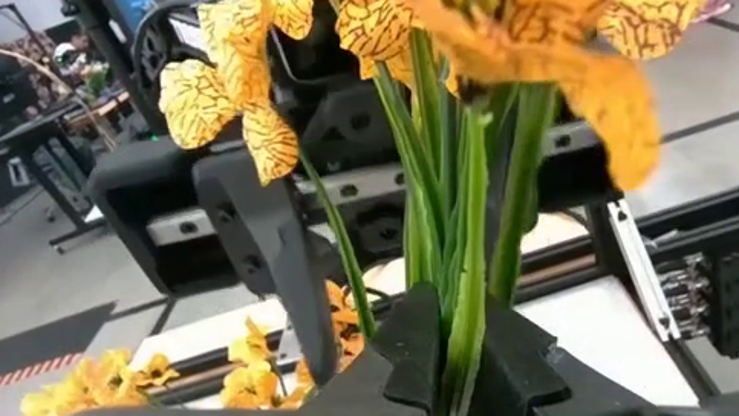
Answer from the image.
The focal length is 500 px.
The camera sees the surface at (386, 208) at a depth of 0.186 m.
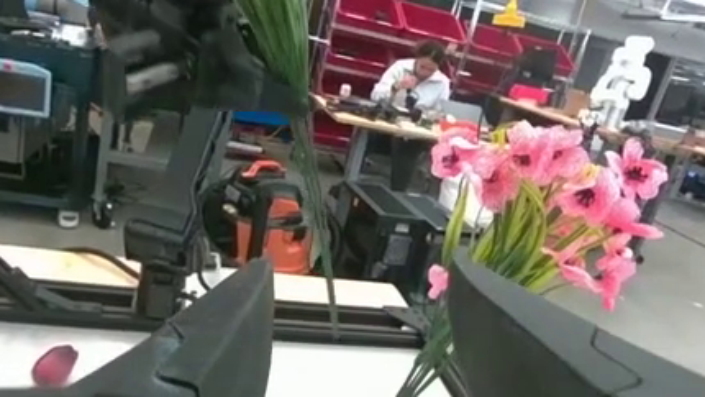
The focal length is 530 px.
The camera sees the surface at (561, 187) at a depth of 0.276 m.
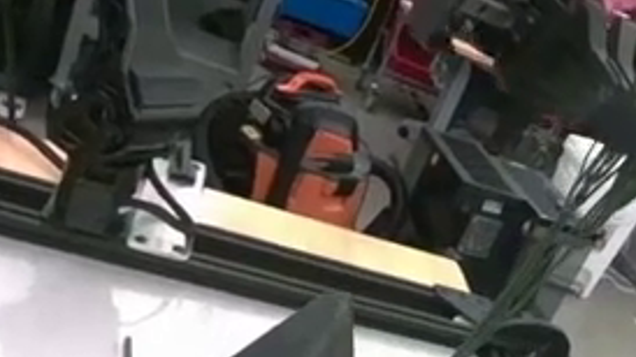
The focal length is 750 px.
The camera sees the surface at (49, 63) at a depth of 2.799 m.
